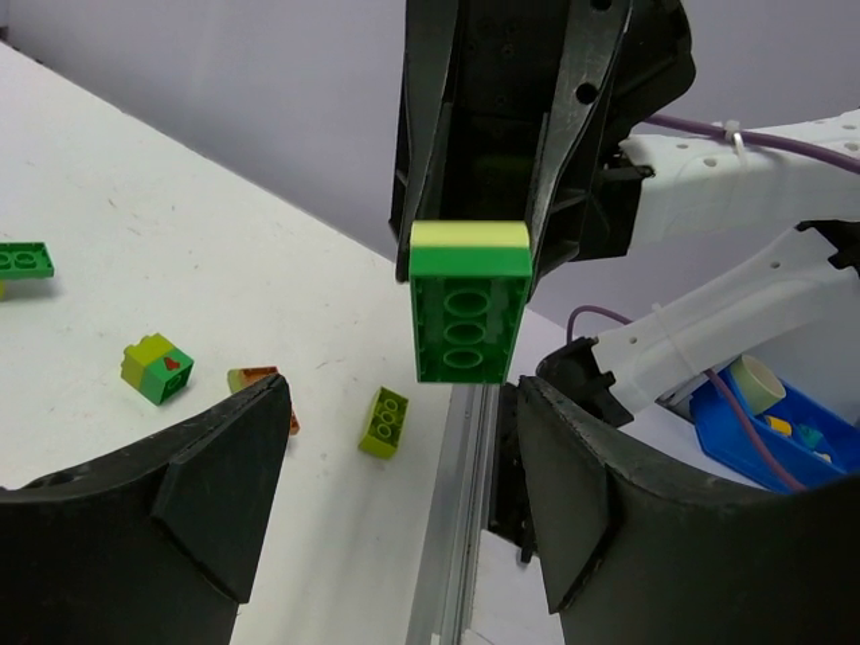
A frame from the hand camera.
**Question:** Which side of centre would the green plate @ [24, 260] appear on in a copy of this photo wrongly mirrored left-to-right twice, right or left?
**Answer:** left

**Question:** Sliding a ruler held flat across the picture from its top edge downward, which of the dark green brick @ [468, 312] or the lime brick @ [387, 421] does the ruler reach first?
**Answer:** the dark green brick

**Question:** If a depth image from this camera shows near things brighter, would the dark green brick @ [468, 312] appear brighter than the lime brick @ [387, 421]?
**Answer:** yes

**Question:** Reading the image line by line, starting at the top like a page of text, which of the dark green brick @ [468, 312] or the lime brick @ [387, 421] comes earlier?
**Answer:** the dark green brick

